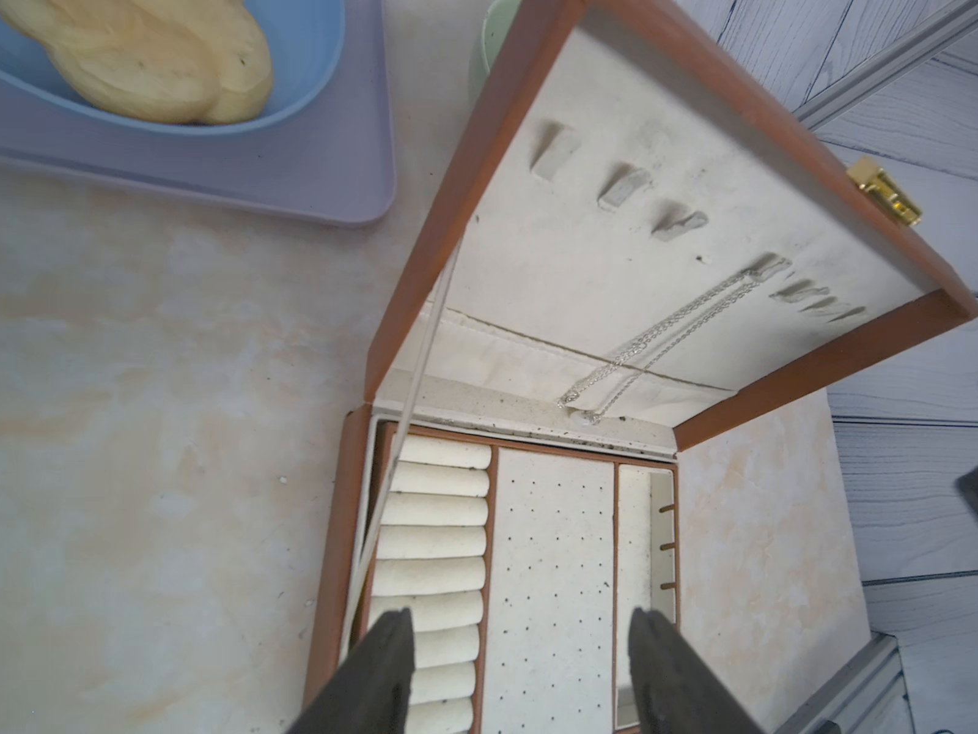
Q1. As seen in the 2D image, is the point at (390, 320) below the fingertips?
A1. no

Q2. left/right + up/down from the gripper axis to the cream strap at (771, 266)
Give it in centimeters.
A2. right by 10.1 cm and up by 5.5 cm

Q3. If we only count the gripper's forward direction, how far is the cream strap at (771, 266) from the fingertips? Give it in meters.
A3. 0.097 m

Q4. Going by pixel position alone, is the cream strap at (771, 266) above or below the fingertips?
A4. above

